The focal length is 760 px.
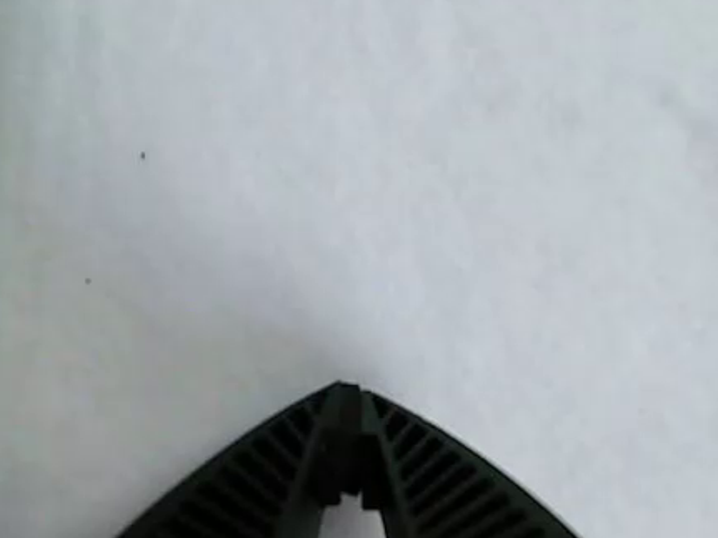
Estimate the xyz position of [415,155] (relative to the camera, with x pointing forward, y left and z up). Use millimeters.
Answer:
(141, -11, 21)

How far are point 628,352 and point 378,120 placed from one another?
64mm

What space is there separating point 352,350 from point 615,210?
0.056 m

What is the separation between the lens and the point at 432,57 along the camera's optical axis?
0.140 metres

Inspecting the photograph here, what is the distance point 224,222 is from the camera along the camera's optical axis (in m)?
0.143

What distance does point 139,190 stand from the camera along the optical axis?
5.65 inches

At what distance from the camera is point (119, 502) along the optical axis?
0.147 metres

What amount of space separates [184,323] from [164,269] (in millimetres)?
11

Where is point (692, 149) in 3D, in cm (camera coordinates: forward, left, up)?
(13.9, -6.1, 2.2)

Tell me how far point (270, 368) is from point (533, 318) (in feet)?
0.166

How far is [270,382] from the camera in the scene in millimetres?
144

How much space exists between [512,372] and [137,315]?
7.2 cm

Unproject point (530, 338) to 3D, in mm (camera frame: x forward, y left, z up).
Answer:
(142, -32, -13)

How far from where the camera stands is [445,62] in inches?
5.50

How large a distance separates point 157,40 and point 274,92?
0.076 feet

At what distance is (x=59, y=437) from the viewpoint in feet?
0.483

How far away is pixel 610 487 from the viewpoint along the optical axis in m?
0.142

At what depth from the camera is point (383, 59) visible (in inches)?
5.52
